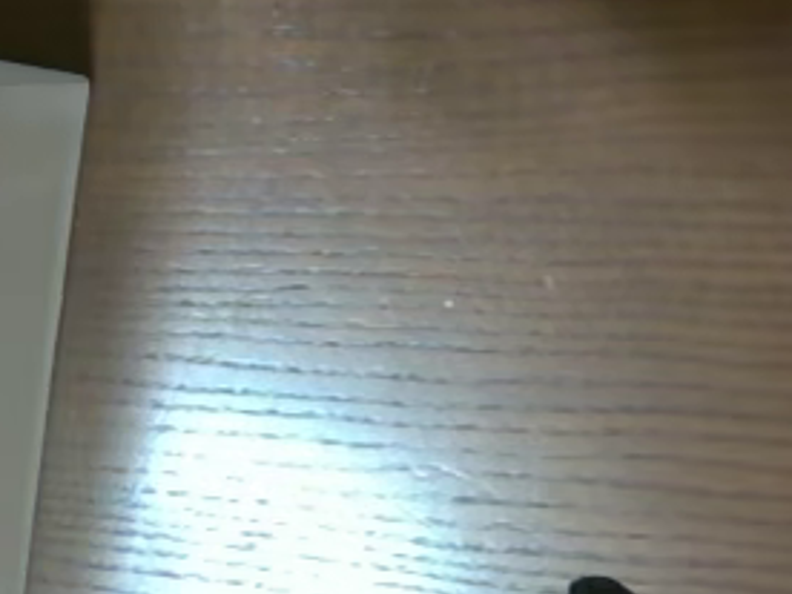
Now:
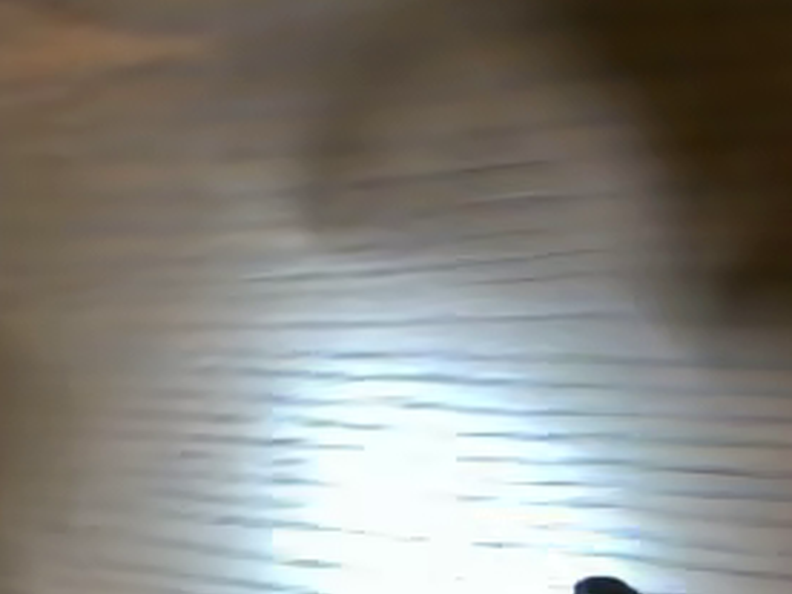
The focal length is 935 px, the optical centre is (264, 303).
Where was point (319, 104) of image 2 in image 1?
[463, 2]
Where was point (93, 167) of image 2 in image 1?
[262, 41]
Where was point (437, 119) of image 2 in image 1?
[554, 18]
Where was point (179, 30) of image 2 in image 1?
out of view
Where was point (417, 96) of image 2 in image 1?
[540, 0]
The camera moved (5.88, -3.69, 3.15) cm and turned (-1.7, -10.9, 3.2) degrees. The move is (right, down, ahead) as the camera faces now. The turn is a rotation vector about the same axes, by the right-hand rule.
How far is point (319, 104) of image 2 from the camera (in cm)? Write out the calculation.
In image 1: (463, 2)
Lens distortion: small
With the camera's turn undone = (463, 2) rotated by (1.7, 10.9, -3.2) degrees = (643, -65)
Shift in x = 643 - 319 = 324 px
Pixels from centre = 643 - 264 = 379 px
Depth = (focal length * move right - pixels from centre * move ahead) / shift = (935 * 5.88 - 379 * 3.15) / 324 = (5497.8 - 1193.85) / 324 = 4303.95 / 324 = 13.3 cm
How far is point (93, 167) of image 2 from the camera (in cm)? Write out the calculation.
In image 1: (262, 41)
Lens distortion: small
With the camera's turn undone = (262, 41) rotated by (1.7, 10.9, -3.2) degrees = (427, 2)
Shift in x = 427 - 93 = 334 px
Pixels from centre = 427 - 264 = 163 px
Depth = (focal length * move right - pixels from centre * move ahead) / shift = (935 * 5.88 - 163 * 3.15) / 334 = (5497.8 - 513.45) / 334 = 4984.35 / 334 = 14.9 cm
